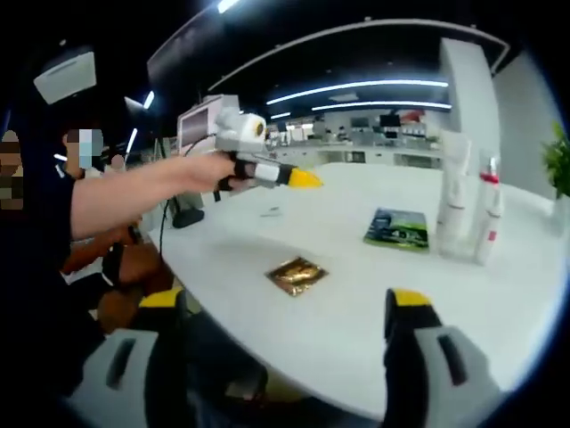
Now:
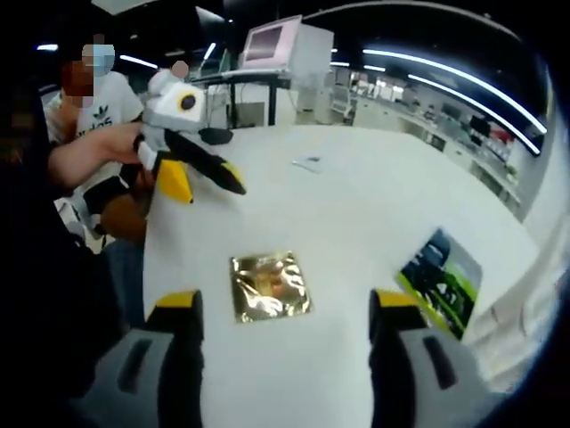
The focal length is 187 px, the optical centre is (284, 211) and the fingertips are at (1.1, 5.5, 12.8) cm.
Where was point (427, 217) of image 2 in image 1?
[367, 207]
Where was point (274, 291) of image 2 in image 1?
[303, 273]
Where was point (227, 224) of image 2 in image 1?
[246, 259]
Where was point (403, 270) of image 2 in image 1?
[365, 237]
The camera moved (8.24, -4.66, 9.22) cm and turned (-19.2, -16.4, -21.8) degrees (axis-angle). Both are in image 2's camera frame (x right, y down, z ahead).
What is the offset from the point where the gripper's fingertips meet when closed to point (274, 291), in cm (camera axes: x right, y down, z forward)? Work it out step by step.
Same point in image 1: (303, 273)
Lens distortion: small
With the camera's turn undone = (303, 273) rotated by (19.2, 16.4, 21.8) degrees = (343, 224)
Disparity in x = 343 − 274 = 69 px
Pixels from centre = 343 − 284 = 59 px
Depth = (focal length × move right − pixels from centre × move ahead) / disparity = (187 × 8.24 − 59 × 9.22) / 69 = (1540.88 − 543.98) / 69 = 996.9 / 69 = 14.4 cm
Right of the camera ≈ -0.8 cm
Down from the camera ≈ 6.6 cm
Offset = (right, down, depth) − fingertips = (-0.8, 6.6, 14.4) − (1.1, 5.5, 12.8) = (-1.9, 1.1, 1.6) cm
Is that point where the fingertips would close? no
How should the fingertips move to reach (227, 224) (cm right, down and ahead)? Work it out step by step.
Same point in image 1: (246, 259)
Lens distortion: small
With the camera's turn undone = (246, 259) rotated by (19.2, 16.4, 21.8) degrees = (297, 189)
Disparity in x = 297 − 227 = 70 px
Pixels from centre = 297 − 284 = 13 px
Depth = (focal length × move right − pixels from centre × move ahead) / disparity = (187 × 8.24 − 13 × 9.22) / 70 = (1540.88 − 119.86) / 70 = 1421.02 / 70 = 20.3 cm
Right of the camera ≈ -6.4 cm
Down from the camera ≈ 1.4 cm
Offset = (right, down, depth) − fingertips = (-6.4, 1.4, 20.3) − (1.1, 5.5, 12.8) = (-7.5, -4.1, 7.5) cm
Is that point where the fingertips would close? no
